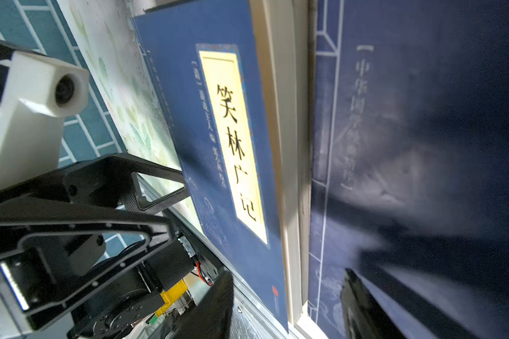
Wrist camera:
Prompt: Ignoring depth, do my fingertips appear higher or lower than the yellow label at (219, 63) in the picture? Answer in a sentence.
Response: In the picture, the fingertips appear lower than the yellow label at (219, 63).

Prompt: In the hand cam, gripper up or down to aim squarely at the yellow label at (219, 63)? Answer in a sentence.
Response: In my own camera frame, to point at the yellow label at (219, 63) I have to go up.

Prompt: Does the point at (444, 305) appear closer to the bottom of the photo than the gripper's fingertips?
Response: Yes.

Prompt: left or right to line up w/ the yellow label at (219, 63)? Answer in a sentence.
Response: Horizontally, the yellow label at (219, 63) is offset from the gripper to the left.

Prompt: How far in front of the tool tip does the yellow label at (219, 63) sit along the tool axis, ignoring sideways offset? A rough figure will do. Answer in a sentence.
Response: The yellow label at (219, 63) lies ahead of the gripper tips, along the gripper axis, by 28 millimeters.

